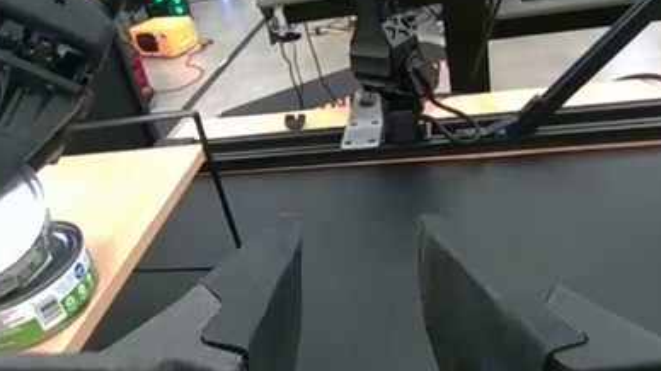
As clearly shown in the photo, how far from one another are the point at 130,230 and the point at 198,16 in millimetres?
5220

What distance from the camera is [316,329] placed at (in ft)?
1.648

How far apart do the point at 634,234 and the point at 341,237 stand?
0.943 feet

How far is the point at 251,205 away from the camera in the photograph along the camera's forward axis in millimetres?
702

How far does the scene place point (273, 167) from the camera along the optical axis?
0.776 metres

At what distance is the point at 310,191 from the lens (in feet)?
2.313

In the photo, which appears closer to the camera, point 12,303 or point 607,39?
point 12,303

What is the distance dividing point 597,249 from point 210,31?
467.4cm

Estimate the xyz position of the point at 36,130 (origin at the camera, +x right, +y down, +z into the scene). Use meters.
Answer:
(-0.170, -0.032, 0.310)

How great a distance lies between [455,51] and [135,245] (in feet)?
2.705

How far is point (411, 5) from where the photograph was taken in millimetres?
1026

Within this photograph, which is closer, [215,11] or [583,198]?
[583,198]

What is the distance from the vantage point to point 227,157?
79.6 cm

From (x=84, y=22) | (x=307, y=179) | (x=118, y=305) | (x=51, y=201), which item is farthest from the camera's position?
(x=307, y=179)

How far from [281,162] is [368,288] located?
29.0 centimetres

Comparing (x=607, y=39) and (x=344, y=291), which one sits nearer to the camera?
(x=344, y=291)

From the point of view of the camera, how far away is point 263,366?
0.068 m

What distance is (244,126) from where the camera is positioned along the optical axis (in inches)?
35.74

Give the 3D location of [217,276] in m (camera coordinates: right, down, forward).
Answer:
(-0.016, 0.013, 0.078)

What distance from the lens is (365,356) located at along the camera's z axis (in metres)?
0.467

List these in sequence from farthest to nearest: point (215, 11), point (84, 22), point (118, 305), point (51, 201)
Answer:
point (215, 11), point (118, 305), point (51, 201), point (84, 22)

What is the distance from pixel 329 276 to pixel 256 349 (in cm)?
50.2

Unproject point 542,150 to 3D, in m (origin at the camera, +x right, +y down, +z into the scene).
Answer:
(0.262, -0.044, 0.693)
